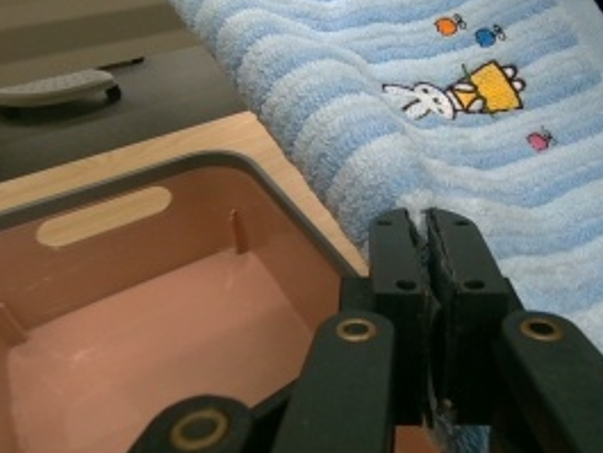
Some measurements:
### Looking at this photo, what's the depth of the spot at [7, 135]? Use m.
1.75

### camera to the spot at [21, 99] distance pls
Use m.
1.77

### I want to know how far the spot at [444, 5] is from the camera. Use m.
0.19

